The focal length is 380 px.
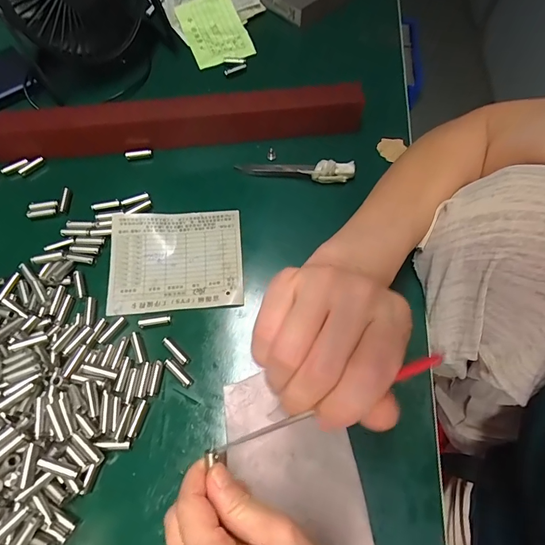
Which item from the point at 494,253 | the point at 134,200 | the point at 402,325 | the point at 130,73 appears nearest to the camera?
the point at 402,325

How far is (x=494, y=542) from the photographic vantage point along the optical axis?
0.35 meters

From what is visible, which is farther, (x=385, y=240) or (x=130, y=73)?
(x=130, y=73)

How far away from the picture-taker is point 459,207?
0.803ft

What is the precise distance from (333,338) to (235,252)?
17.5 cm

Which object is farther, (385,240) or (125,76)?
(125,76)

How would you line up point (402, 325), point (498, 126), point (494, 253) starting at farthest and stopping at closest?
point (498, 126) > point (494, 253) > point (402, 325)

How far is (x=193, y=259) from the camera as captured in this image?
319 millimetres

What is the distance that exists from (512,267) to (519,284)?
0.43 inches

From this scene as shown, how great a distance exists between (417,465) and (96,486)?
0.698 ft

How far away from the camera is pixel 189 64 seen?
421 millimetres

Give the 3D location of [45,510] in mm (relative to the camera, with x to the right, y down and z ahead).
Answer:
(-140, 147, 233)

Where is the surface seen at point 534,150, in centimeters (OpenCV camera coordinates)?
(16.4, -7.6, 24.0)

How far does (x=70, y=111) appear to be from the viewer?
0.34 m

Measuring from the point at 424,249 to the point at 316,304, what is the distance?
144mm

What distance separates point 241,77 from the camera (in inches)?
16.02

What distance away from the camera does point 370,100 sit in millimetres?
429

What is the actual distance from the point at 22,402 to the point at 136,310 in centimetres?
9.5

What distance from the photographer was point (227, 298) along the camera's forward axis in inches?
11.83

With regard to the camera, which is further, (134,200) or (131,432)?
(134,200)

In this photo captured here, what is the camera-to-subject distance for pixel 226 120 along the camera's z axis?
34.2 cm

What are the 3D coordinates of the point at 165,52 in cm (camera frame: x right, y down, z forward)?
(-12.2, -25.0, 42.9)
